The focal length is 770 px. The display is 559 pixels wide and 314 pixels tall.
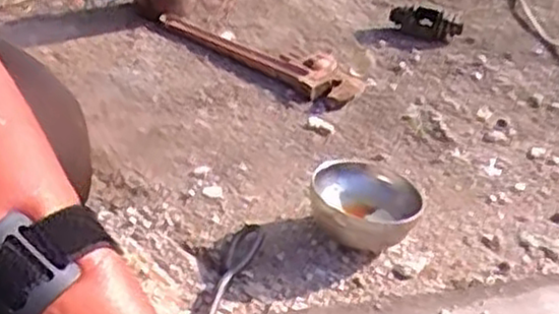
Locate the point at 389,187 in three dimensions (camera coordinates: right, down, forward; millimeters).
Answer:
(134, 37, 952)

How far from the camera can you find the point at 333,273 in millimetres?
885

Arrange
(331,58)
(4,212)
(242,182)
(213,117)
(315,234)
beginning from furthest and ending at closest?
(331,58) > (213,117) > (242,182) > (315,234) > (4,212)

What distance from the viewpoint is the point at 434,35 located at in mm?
1420

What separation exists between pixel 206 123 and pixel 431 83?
14.84 inches

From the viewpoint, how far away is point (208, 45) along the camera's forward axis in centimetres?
141.5

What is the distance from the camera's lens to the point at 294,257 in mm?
909

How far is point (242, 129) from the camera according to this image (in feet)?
3.81

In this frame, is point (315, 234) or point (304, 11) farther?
point (304, 11)

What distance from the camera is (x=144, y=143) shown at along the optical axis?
113.5 cm

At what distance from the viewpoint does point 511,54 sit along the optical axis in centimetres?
134.0

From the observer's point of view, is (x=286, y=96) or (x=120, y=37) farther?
(x=120, y=37)

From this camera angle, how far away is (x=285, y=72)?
4.253 ft

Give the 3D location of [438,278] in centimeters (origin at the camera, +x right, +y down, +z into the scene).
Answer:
(17.8, 13.7, 87.9)

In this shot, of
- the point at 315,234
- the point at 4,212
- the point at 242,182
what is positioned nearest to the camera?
the point at 4,212

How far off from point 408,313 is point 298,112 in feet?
1.52

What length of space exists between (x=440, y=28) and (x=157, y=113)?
55.4 centimetres

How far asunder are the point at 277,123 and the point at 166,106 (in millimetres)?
181

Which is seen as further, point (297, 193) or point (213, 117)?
point (213, 117)

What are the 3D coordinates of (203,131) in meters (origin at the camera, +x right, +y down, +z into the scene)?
(-0.113, -0.038, 1.152)

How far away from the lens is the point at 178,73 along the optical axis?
4.287ft

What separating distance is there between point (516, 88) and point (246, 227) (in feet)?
1.83

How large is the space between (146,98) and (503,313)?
662 mm
